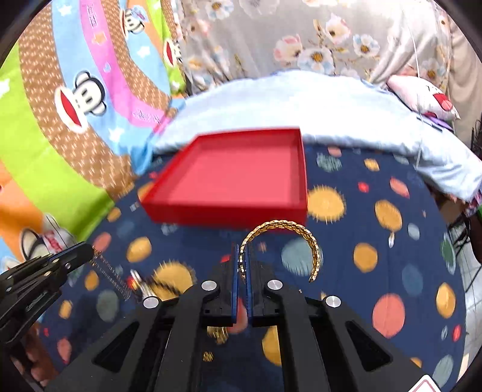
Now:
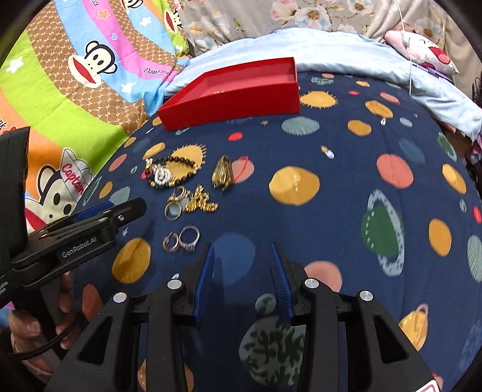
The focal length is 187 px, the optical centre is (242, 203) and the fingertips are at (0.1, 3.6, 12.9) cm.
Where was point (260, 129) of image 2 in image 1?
[257, 258]
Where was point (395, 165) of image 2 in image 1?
[391, 312]
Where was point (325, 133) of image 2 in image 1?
[328, 273]
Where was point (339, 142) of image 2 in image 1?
[341, 286]
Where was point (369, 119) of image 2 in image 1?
[377, 239]
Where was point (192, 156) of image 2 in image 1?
[181, 282]
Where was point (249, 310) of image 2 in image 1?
out of view
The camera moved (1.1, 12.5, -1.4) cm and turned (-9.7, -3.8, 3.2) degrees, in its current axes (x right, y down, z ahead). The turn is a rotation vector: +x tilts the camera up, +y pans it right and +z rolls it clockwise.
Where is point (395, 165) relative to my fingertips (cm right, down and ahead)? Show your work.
Same point in image 1: (391, 312)
Lens distortion: too large to triangulate
Depth by eye ≈ 14.7 cm
Right of the camera ≈ 16.4 cm
Down from the camera ≈ -4.0 cm
From the fingertips = (right, down, depth) − fingertips = (16.4, -4.0, 14.7) − (0.1, 3.6, 12.9) = (16.3, -7.6, 1.8) cm
Is that point where the fingertips would close? no
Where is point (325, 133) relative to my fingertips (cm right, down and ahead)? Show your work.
Same point in image 1: (328, 273)
Lens distortion: too large to triangulate
Depth by eye ≈ 20.2 cm
Right of the camera ≈ 10.3 cm
Down from the camera ≈ -8.6 cm
From the fingertips = (right, down, depth) − fingertips = (10.3, -8.6, 20.2) − (0.1, 3.6, 12.9) = (10.2, -12.2, 7.3) cm
Is that point where the fingertips would close? no
